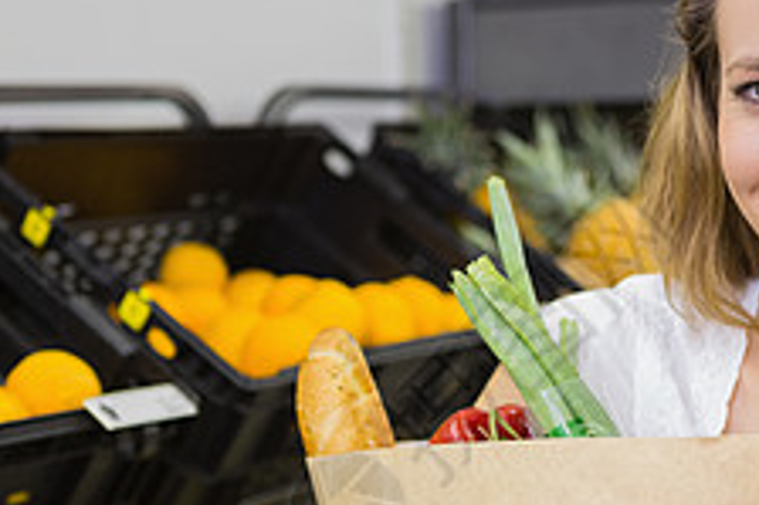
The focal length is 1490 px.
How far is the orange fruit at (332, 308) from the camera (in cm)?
198.0
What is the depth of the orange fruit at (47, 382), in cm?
164.2
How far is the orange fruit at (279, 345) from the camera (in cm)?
189.6
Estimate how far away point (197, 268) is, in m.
2.250
